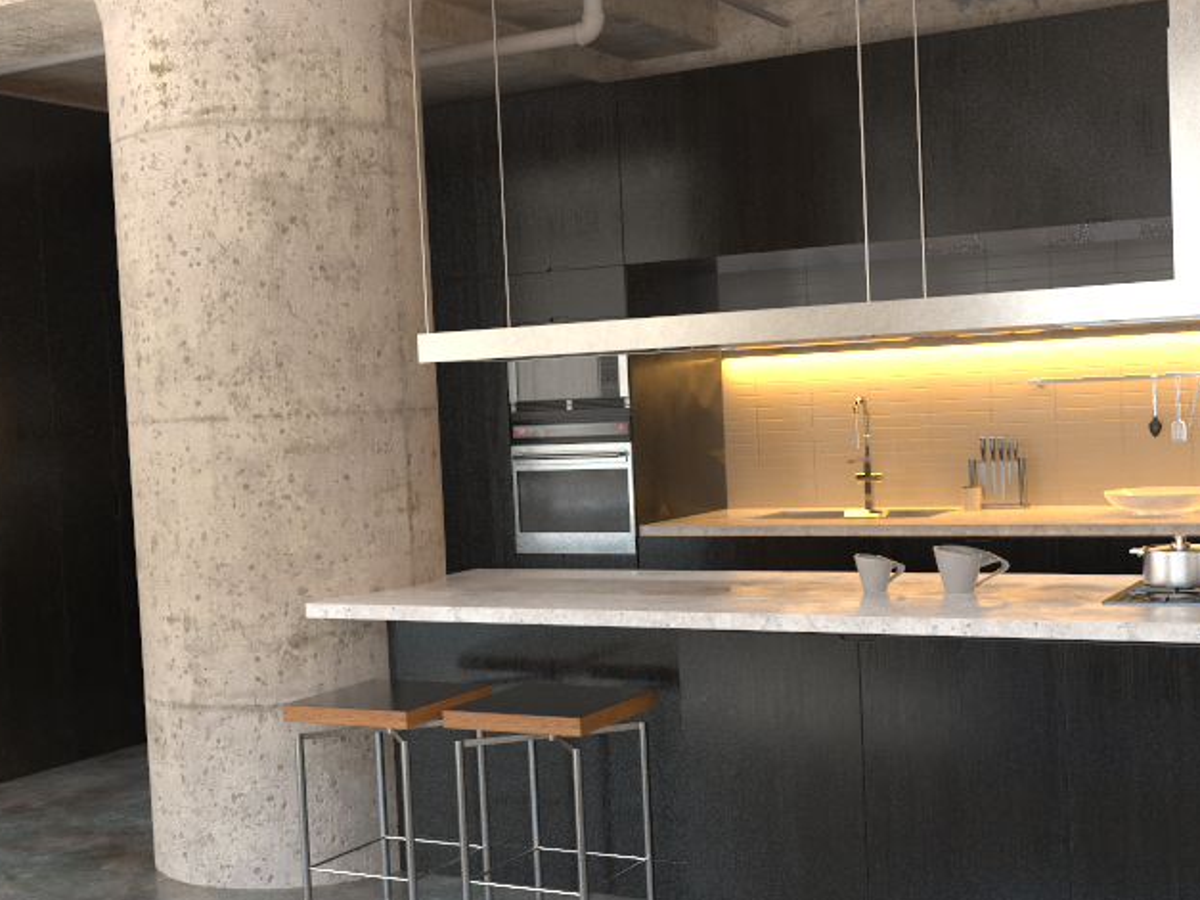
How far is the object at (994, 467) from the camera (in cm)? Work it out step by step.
Opposite edges: (1000, 436), (1000, 505)
Real span ~ 32.9 cm
Span in pixels = 505 - 436 = 69 px
Focal length ~ 1700 px
Distance from the camera = focal length * real span / span in pixels = 1700 * 32.9 / 69 = 810.6 cm
